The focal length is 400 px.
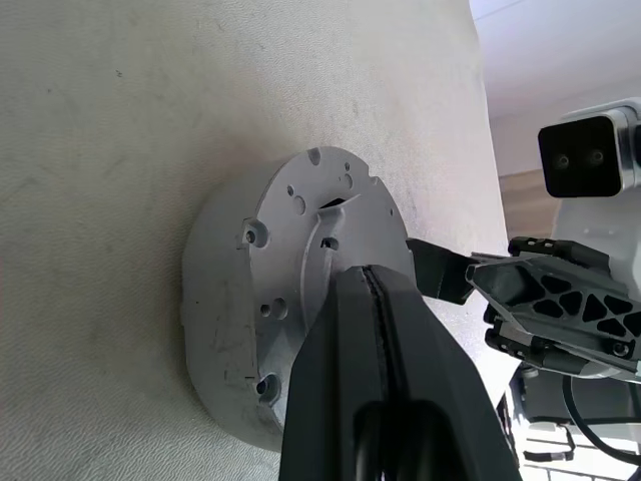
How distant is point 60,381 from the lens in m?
0.084

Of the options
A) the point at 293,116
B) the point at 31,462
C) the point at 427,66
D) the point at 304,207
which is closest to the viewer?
the point at 31,462

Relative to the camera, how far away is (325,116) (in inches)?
7.48

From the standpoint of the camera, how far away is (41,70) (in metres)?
0.089

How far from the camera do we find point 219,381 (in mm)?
97

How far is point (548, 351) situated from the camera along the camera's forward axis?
162 mm

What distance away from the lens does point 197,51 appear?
13.0 centimetres

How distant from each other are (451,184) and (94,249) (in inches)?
12.28

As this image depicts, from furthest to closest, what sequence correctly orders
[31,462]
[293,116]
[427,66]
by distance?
[427,66]
[293,116]
[31,462]

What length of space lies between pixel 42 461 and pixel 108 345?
25mm

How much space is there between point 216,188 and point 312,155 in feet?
0.109

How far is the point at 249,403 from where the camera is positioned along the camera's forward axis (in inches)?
3.60

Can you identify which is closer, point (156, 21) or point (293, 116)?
point (156, 21)

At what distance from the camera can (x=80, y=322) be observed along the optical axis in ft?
0.292

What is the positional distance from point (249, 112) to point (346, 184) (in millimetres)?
49

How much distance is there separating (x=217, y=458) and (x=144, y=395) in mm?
32

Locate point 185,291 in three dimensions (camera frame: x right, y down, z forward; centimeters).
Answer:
(-3.7, 1.4, 11.0)

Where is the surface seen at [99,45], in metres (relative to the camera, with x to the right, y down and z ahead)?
(-0.058, -0.051, 0.102)

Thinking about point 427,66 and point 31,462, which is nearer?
point 31,462

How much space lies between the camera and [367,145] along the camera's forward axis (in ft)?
0.733

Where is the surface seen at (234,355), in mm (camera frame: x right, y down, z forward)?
(-20, 26, 93)

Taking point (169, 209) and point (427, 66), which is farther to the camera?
point (427, 66)
